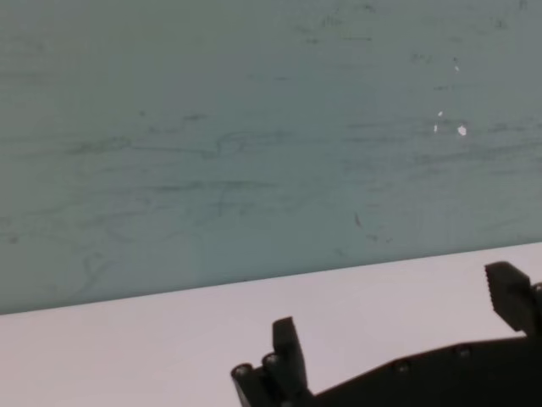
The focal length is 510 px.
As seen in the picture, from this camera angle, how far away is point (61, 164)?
450mm

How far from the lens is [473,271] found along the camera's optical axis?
47.5 centimetres

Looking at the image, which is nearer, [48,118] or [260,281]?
[48,118]

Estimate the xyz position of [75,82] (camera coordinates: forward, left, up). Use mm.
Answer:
(433, 170, 110)

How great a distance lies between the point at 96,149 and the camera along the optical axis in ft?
1.478

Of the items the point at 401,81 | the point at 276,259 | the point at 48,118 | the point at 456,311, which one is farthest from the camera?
the point at 276,259

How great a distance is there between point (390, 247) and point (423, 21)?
0.213 m

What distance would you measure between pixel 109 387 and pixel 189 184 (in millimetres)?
191

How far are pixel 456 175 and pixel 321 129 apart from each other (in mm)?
144

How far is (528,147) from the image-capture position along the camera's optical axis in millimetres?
503

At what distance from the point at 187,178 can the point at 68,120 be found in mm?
111

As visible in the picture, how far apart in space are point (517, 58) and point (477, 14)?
0.058 m

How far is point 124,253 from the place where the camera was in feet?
1.576

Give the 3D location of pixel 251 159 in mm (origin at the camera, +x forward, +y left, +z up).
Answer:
(471, 24, 49)

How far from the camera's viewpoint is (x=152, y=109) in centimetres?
44.7

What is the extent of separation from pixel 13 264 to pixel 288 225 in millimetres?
255

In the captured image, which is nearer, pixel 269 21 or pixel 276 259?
pixel 269 21

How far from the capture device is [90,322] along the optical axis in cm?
44.7

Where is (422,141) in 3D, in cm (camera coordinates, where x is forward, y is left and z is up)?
(48.7, -13.8, 6.8)

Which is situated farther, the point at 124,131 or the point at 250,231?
the point at 250,231

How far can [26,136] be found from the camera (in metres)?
0.440

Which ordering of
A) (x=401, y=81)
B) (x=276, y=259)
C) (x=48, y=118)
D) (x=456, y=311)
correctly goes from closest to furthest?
(x=456, y=311) < (x=48, y=118) < (x=401, y=81) < (x=276, y=259)

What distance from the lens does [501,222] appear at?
1.714 ft
